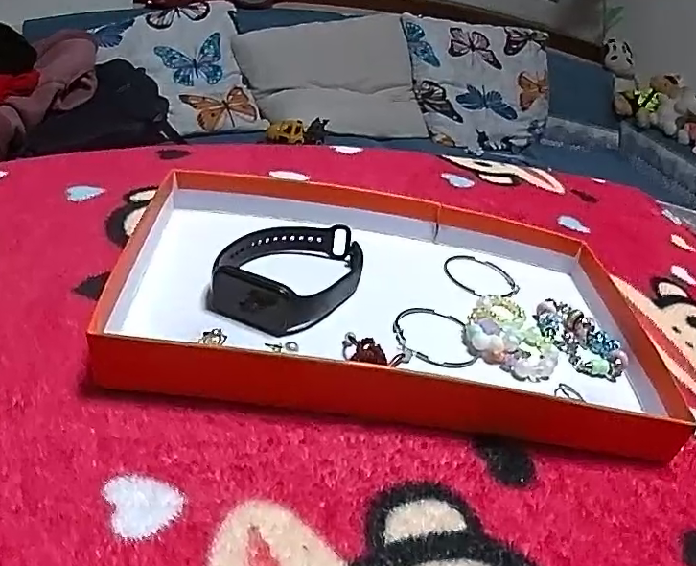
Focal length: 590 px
Compare the sofa at (x=308, y=74) with the orange tray at (x=365, y=397): which one is closer to the camera? The orange tray is closest.
how far between the orange tray at (x=365, y=397) and the red monkey-print cloth at (x=39, y=544) They're about 14.6 cm apart.
How far does the red monkey-print cloth at (x=39, y=544) lie from the point of view of this shot? Close to 17.2 cm.
Pixel (x=92, y=565) is how far from the camera? 17.0 cm from the camera.
Looking at this photo, is pixel (x=23, y=166) farther from the camera than pixel (x=503, y=43)? No
